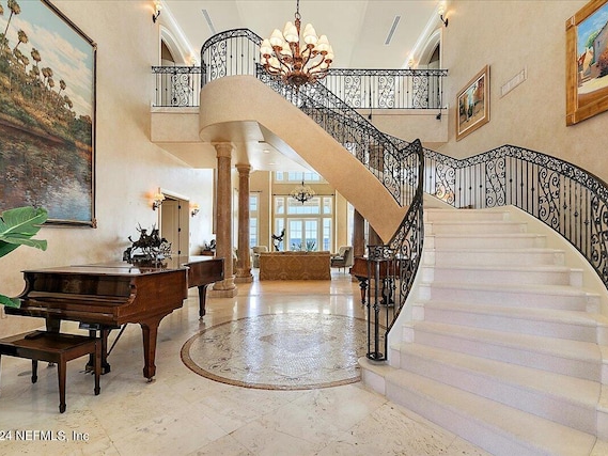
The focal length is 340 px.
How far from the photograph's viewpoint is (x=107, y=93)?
5.81 meters

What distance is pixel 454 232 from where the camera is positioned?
437cm

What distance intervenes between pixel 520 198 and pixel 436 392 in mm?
3730

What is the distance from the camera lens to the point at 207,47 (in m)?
7.18

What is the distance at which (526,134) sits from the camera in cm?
488

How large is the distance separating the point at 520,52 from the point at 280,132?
398cm

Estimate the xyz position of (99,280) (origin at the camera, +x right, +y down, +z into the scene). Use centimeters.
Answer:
(-190, 49, 321)

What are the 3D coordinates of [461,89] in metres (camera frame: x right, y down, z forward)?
(3.32, -2.93, 7.01)

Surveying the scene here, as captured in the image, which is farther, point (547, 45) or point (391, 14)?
point (391, 14)

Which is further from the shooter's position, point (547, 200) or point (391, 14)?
point (391, 14)

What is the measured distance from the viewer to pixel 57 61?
4.62 metres

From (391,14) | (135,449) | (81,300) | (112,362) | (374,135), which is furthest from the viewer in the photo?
(391,14)

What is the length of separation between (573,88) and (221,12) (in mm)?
7953

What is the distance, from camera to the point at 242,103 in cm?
608

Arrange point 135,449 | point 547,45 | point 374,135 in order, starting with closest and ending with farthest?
point 135,449
point 547,45
point 374,135

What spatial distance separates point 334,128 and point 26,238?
6.62 metres

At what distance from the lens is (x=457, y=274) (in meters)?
3.41

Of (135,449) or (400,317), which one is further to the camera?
(400,317)

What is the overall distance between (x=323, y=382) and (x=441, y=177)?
5634 millimetres

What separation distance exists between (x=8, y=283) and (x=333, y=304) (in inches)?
190

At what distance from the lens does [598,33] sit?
3.58 metres

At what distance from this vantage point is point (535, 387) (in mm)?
2178

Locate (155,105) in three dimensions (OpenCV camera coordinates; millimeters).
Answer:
(-3288, -2727, 7599)
